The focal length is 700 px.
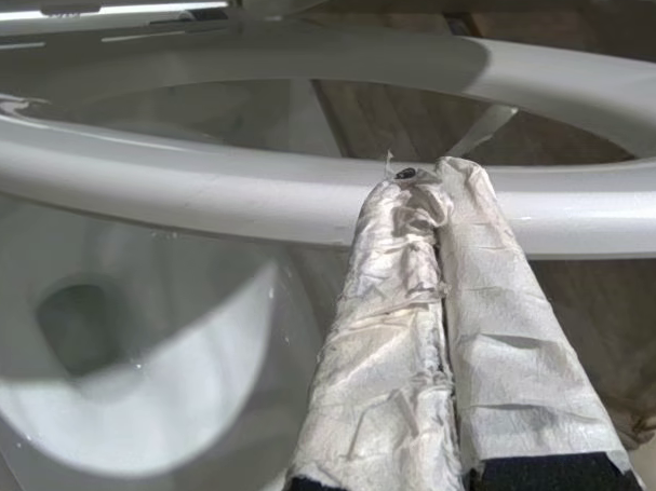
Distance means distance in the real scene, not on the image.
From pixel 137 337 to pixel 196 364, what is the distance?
59 millimetres

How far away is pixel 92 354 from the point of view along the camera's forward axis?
0.633m

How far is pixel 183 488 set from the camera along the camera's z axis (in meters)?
0.594

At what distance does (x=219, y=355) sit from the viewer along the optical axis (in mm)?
641

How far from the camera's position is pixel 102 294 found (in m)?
0.651

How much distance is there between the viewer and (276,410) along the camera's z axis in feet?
2.041

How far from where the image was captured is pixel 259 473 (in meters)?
0.596

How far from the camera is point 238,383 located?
0.636m

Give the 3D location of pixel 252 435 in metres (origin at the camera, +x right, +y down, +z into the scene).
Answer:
(-0.065, 0.164, 0.618)

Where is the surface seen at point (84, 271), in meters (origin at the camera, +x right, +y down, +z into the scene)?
(-0.216, 0.022, 0.639)

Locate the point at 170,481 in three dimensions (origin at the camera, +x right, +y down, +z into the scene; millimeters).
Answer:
(-130, 196, 595)

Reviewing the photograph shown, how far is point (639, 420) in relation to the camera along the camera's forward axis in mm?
1198

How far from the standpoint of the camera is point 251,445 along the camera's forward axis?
0.614 meters

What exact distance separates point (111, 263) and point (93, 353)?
3.18 inches
